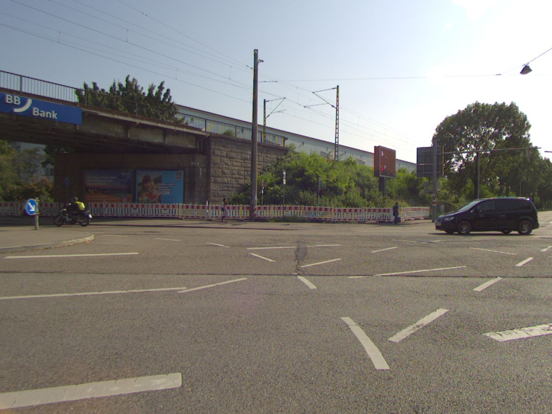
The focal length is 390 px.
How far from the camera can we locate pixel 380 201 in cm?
3357

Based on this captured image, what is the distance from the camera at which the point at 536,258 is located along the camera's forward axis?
889 centimetres

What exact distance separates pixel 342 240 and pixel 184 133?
19.4 m

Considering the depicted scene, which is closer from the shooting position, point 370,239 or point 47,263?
point 47,263

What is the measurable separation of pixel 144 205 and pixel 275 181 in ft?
33.5

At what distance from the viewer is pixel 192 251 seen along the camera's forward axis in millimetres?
10563

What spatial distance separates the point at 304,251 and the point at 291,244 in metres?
1.50

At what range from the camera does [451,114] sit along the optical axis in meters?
46.1

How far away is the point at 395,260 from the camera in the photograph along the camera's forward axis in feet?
29.4

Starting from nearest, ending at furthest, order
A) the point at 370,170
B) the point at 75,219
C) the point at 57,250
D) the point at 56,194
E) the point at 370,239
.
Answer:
the point at 57,250
the point at 370,239
the point at 75,219
the point at 56,194
the point at 370,170

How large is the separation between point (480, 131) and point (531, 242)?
36.5m

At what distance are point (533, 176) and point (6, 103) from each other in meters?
86.1

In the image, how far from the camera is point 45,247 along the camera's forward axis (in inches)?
437

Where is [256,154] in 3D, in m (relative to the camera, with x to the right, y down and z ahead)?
(-1.68, -4.35, 33.94)

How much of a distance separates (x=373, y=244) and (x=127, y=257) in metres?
6.93

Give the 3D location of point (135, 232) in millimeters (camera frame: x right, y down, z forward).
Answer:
(-5901, 1046, 16753)

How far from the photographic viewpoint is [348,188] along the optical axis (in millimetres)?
32464

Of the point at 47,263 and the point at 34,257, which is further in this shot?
the point at 34,257

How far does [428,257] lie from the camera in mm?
9407

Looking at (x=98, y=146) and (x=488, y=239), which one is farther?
(x=98, y=146)

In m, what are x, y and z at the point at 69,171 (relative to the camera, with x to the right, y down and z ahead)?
(-15.47, -2.58, 30.00)

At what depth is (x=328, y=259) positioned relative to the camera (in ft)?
30.0

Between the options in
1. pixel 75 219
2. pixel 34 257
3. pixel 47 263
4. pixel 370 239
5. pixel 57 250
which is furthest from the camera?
pixel 75 219
